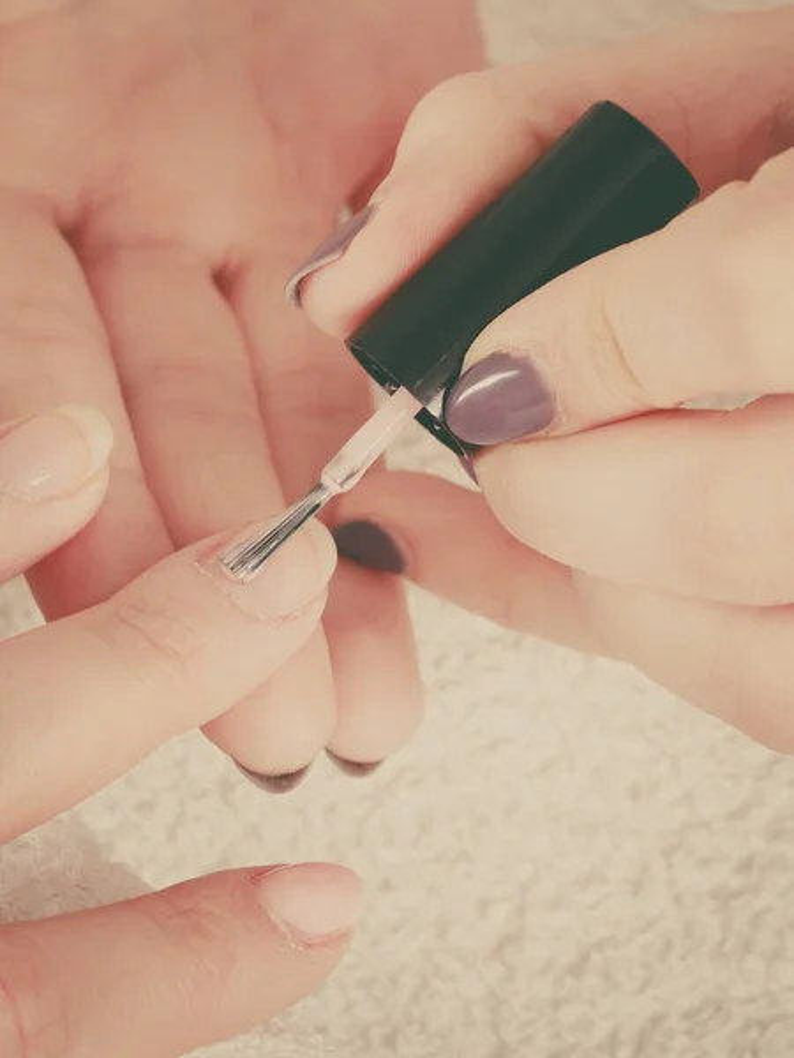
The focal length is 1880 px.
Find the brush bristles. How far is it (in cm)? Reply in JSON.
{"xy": [272, 536], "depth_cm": 19.6}
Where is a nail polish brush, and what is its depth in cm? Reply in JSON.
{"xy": [493, 279], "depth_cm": 19.4}
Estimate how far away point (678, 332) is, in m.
0.18
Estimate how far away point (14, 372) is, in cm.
22.2
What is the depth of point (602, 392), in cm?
19.1
